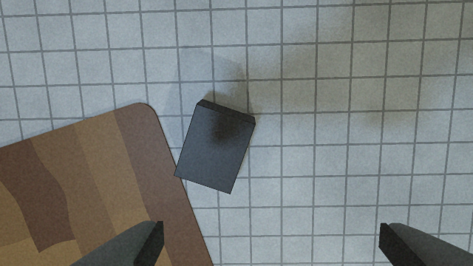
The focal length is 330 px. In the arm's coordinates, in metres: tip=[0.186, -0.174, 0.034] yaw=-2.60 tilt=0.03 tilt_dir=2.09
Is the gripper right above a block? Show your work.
Block: at (215, 146)
Where the gripper would land: (258, 153)
Error right in the picture: about -0.029 m
Error up in the picture: about 0.013 m
Picture right, in the arm's axes = (cos(yaw), sin(yaw)) = (cos(-2.60), sin(-2.60)) = (-0.857, -0.516)
Picture up, in the arm's axes = (-sin(yaw), cos(yaw)) = (0.516, -0.857)
Move = error right * picture right + error up * picture up = -0.029 * (-0.857, -0.516) + 0.013 * (0.516, -0.857) = (0.032, 0.004) m
New position = tip + move = (0.186, -0.174) + (0.032, 0.004) = (0.218, -0.170) m
Distance to move = sqrt(0.032^2 + 0.004^2) = 0.032 m
Lined up (within 0.02 m)? 0.032 >= 0.02, so no
